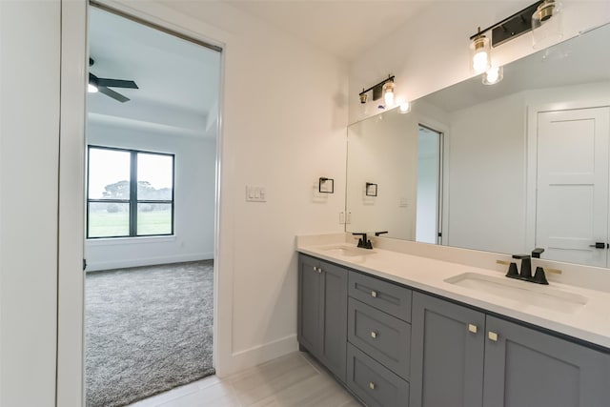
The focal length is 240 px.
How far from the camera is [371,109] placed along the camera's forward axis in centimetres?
211

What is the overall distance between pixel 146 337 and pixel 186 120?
3581 millimetres

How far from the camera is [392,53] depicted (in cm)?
192

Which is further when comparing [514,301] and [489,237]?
[489,237]

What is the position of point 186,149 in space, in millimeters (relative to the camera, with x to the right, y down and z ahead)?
(-2465, -1129, 5012)

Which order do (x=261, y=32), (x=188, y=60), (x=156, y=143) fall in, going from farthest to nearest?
(x=156, y=143) > (x=188, y=60) > (x=261, y=32)

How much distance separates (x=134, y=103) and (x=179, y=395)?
4160 mm

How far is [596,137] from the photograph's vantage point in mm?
1071

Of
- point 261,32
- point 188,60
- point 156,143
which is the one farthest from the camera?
point 156,143

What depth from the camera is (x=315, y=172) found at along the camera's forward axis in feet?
6.93

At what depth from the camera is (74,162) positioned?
4.00 ft

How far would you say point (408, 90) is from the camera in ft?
5.95

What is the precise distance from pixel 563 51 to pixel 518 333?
1298 millimetres

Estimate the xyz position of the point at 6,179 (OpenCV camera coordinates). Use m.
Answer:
(-0.94, -0.07, 0.76)

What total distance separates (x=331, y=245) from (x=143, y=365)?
5.47ft

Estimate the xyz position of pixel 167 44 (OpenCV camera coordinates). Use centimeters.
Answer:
(-117, -135, 204)

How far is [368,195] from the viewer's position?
221 centimetres

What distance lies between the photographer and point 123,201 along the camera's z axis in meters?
4.52

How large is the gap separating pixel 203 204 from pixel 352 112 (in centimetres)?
408

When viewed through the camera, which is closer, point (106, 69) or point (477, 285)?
point (477, 285)

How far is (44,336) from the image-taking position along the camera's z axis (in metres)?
1.04

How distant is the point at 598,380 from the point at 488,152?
1.15 metres

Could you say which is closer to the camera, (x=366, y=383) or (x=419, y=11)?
(x=366, y=383)
